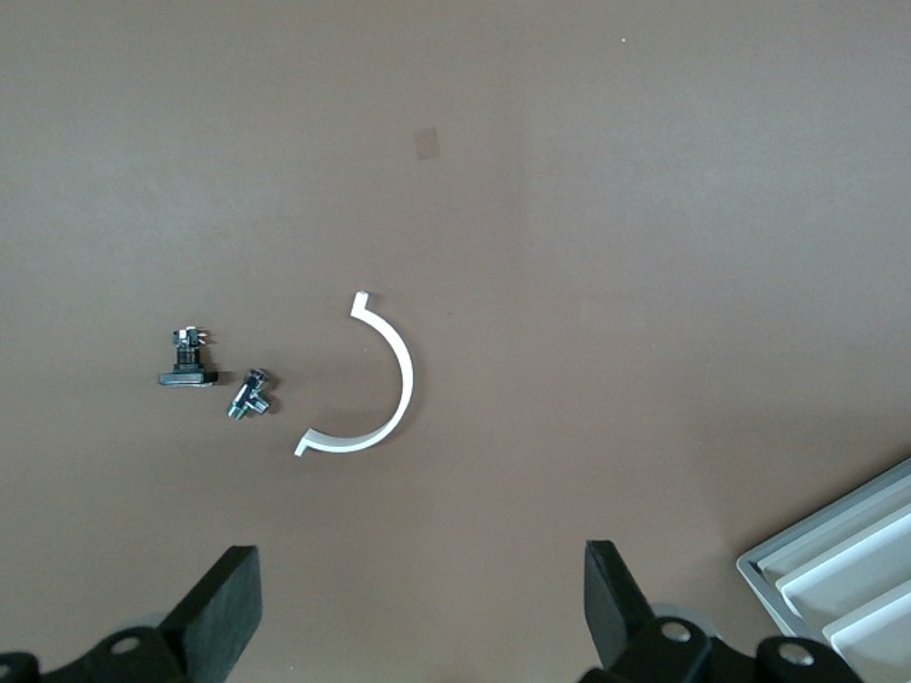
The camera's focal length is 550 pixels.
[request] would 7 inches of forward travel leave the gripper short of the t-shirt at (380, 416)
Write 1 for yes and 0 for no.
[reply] not found
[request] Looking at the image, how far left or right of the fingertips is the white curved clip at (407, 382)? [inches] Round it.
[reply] left 2
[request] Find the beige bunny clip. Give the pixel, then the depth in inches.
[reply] no beige bunny clip in this image
